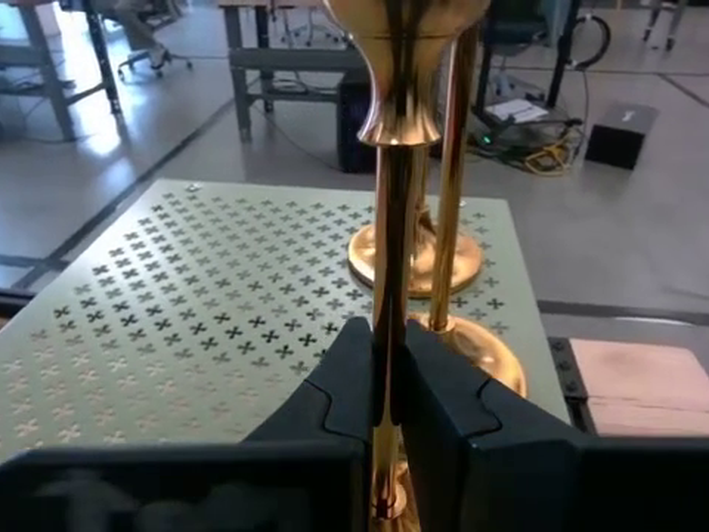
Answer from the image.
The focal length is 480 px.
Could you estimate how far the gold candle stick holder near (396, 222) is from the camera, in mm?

84 mm

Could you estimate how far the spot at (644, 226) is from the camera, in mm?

2272 mm

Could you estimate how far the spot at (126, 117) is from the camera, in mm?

3312 mm

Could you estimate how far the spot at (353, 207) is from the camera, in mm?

295 mm

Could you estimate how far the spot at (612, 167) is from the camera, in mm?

2790 mm

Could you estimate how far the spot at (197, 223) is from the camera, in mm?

275 mm

